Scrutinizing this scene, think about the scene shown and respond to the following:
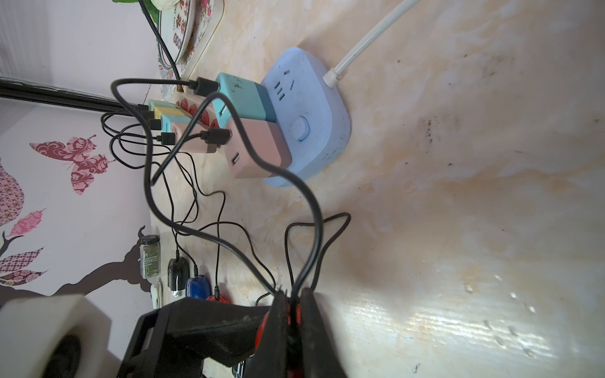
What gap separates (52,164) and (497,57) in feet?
3.210

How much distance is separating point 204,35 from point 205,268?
0.387 meters

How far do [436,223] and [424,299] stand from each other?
49mm

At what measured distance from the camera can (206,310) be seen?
136 millimetres

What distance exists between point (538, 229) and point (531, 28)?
0.093 m

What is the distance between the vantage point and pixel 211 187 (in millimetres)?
369

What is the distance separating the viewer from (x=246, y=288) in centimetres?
29.7

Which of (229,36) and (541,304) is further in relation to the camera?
(229,36)

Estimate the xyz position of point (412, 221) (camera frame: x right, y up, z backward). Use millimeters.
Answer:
(81, -25, -146)

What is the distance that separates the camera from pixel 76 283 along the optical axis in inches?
23.76

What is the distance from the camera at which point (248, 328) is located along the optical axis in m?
0.134

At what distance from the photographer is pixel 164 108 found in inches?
12.59

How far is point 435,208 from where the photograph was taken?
0.136m

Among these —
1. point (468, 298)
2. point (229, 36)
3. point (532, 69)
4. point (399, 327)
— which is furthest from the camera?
point (229, 36)

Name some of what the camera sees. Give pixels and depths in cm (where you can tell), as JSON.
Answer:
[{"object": "blue power block", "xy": [314, 92], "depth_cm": 16.5}, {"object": "black cord", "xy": [318, 223]}]

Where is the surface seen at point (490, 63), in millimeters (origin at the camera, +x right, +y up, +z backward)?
(108, 61, -116)

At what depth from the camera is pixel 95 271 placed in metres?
0.636

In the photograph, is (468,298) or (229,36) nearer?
(468,298)
